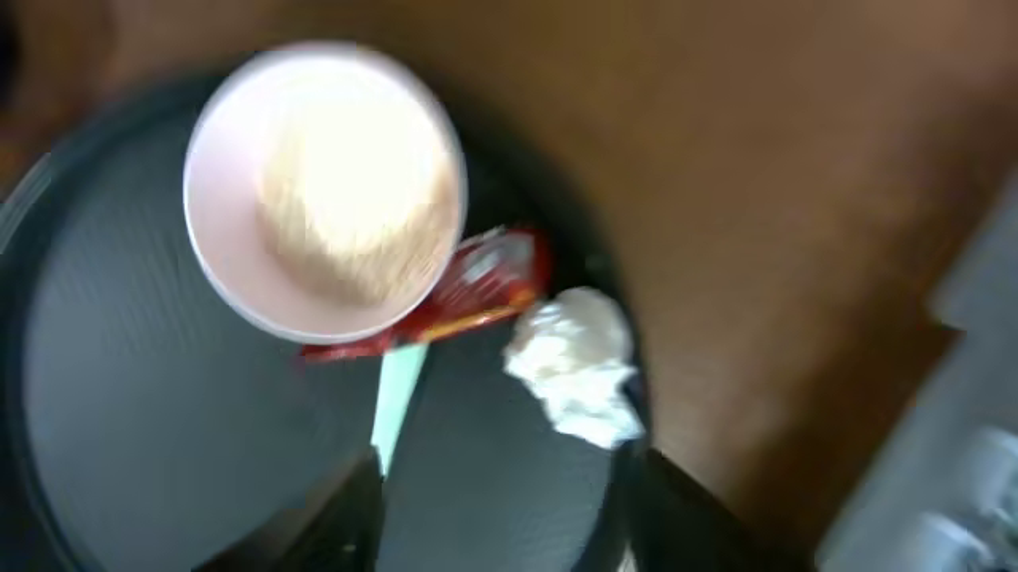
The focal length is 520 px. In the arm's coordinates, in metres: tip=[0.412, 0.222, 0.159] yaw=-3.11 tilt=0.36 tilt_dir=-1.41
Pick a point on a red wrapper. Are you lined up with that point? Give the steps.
Red wrapper: pixel (493, 283)
Where the gripper would land: (520, 339)
Gap right in the picture ≈ -0.011 m
Gap up in the picture ≈ 0.025 m
Picture right, in the arm's axes = (cos(yaw), sin(yaw)) = (cos(-3.11), sin(-3.11)) = (-1.000, -0.032)
Picture up, in the arm's axes = (-sin(yaw), cos(yaw)) = (0.032, -1.000)
Move = gap right × picture right + gap up × picture up = -0.011 × (-1.000, -0.032) + 0.025 × (0.032, -1.000) = (0.012, -0.025) m
Goal = tip + move = (0.412, 0.222) + (0.012, -0.025) = (0.424, 0.197) m
Length of the move = √(0.012² + (-0.025)²) = 0.028 m
Lined up (within 0.02 m)? 0.028 ≥ 0.02, so no
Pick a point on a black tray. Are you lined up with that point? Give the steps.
Black tray: pixel (178, 431)
Where the gripper would land: (520, 339)
Gap right in the picture ≈ -0.189 m
Gap up in the picture ≈ -0.061 m
Picture right, in the arm's axes = (cos(yaw), sin(yaw)) = (cos(-3.11), sin(-3.11)) = (-1.000, -0.032)
Picture up, in the arm's axes = (-sin(yaw), cos(yaw)) = (0.032, -1.000)
Move = gap right × picture right + gap up × picture up = -0.189 × (-1.000, -0.032) + (-0.061) × (0.032, -1.000) = (0.187, 0.067) m
Goal = tip + move = (0.412, 0.222) + (0.187, 0.067) = (0.599, 0.289) m
Length of the move = √(0.187² + 0.067²) = 0.199 m
Lined up (within 0.02 m)? 0.199 ≥ 0.02, so no
